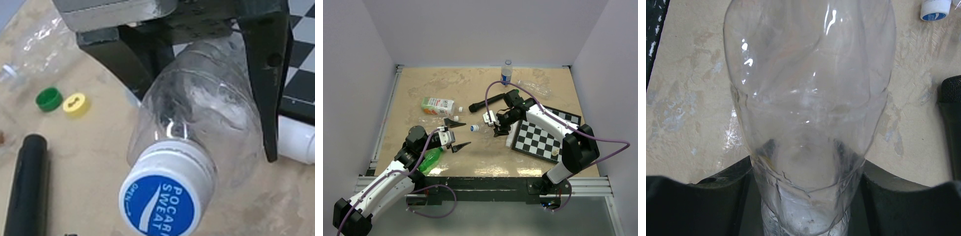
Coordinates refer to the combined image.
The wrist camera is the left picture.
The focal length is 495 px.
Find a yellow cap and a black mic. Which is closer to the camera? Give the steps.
Yellow cap: pixel (76, 103), depth ≈ 55.8 cm
Black mic: pixel (22, 195), depth ≈ 46.3 cm
Depths: 46.3 < 55.8
Closer to the camera: black mic
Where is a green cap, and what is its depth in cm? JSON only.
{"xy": [49, 98], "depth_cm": 59.2}
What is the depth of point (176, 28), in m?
0.244
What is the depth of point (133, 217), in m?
0.172
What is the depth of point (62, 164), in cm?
51.7
